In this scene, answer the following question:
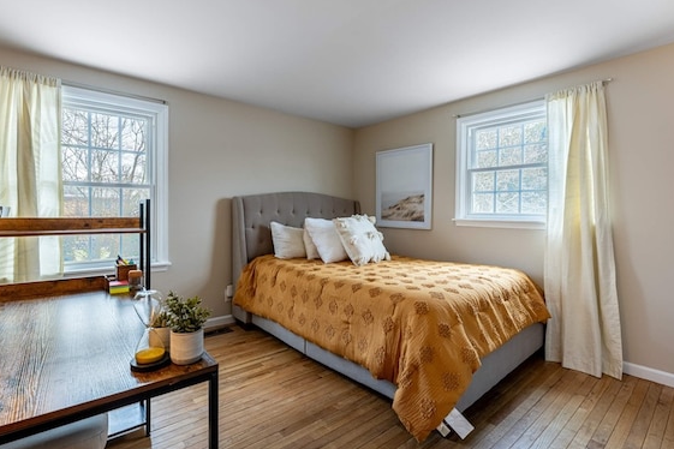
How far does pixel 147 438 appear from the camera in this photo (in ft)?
5.45

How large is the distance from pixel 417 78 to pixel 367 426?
258 cm

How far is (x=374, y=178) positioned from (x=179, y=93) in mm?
2389

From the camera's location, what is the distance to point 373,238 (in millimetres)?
3219

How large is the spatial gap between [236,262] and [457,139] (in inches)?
100

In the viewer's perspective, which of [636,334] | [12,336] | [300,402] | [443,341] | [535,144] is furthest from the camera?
[535,144]

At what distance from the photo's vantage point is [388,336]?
74.6 inches

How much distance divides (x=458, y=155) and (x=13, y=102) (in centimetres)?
367

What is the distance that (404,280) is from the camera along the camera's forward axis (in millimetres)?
2307

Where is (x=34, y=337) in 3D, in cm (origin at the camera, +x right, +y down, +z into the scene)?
(-102, 38, 106)

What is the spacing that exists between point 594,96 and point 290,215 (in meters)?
2.84

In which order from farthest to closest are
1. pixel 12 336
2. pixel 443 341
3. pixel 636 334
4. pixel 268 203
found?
1. pixel 268 203
2. pixel 636 334
3. pixel 443 341
4. pixel 12 336

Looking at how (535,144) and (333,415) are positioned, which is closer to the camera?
(333,415)

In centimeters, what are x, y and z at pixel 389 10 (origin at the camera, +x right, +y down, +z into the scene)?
(29, -120, 186)

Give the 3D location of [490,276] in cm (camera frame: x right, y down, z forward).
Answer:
(113, 39, 250)

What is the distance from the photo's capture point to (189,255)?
3113mm

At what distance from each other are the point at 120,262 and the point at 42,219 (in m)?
0.41

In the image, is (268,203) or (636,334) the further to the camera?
(268,203)

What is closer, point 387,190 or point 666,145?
point 666,145

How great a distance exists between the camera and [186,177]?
3.07 meters

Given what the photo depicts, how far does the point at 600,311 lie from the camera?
253 centimetres

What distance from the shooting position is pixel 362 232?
317 cm

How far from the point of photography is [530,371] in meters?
2.53
